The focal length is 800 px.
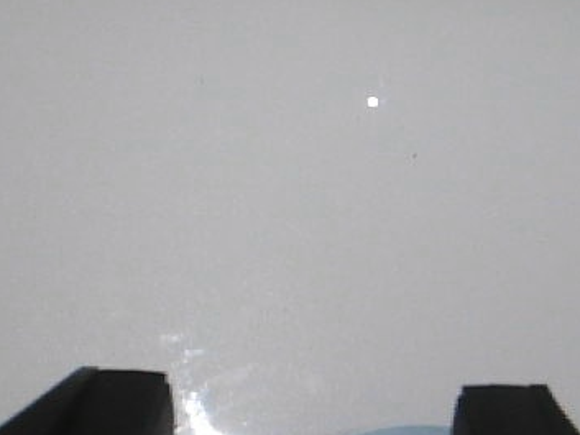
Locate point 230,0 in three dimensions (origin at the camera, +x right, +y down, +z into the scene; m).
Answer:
(-0.049, -0.181, 0.686)

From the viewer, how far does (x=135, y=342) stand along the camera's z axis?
438 millimetres

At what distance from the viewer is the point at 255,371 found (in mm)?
426

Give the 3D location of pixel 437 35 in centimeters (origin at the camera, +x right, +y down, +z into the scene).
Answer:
(12.0, -14.8, 65.6)

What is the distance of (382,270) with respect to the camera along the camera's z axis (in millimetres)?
477

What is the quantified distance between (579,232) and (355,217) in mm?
142

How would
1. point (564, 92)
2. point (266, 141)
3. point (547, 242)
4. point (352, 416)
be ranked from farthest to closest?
point (564, 92)
point (266, 141)
point (547, 242)
point (352, 416)

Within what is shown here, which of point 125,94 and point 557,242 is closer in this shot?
point 557,242

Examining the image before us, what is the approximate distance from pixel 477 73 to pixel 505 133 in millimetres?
73

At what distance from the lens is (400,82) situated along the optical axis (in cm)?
61.0

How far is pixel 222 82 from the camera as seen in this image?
0.60 meters

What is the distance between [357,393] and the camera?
0.42 m

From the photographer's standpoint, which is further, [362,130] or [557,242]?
[362,130]

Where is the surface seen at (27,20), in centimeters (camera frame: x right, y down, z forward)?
(-20.7, -15.5, 65.6)

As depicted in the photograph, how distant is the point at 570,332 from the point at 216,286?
0.20 meters

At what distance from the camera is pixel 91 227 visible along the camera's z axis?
498 millimetres

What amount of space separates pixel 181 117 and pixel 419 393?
0.27 m

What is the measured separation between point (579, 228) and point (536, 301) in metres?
0.07

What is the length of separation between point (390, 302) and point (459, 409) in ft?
1.16

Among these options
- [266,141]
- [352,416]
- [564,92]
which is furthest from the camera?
[564,92]

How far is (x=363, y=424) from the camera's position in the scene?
1.327 feet

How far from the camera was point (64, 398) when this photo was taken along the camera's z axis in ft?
0.34
